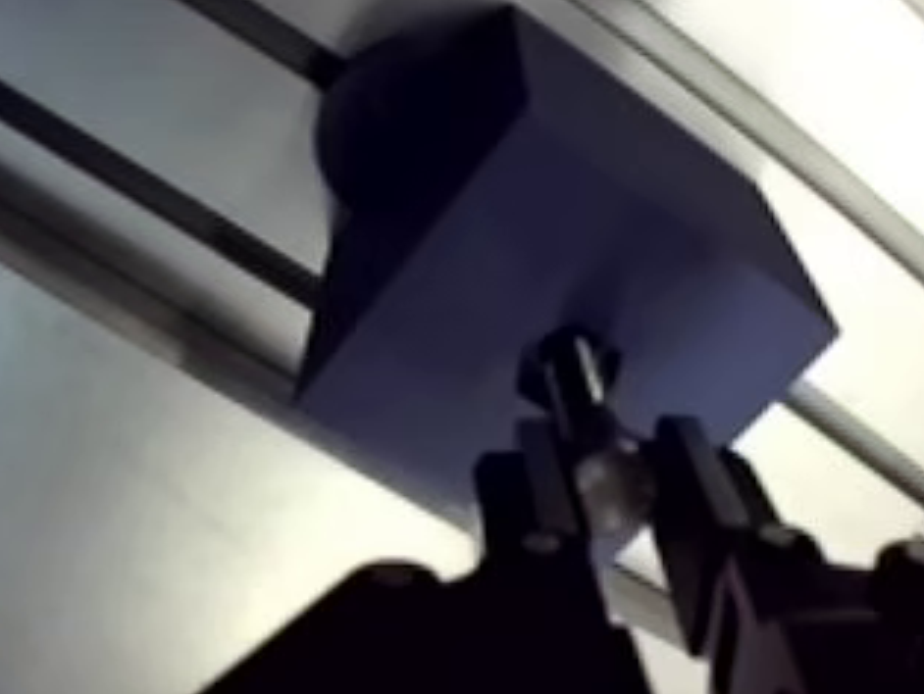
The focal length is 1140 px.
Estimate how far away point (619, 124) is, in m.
0.21
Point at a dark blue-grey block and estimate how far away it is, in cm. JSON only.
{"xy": [548, 213], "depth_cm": 19.0}
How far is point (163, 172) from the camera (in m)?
0.26
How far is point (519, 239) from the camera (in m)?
0.19
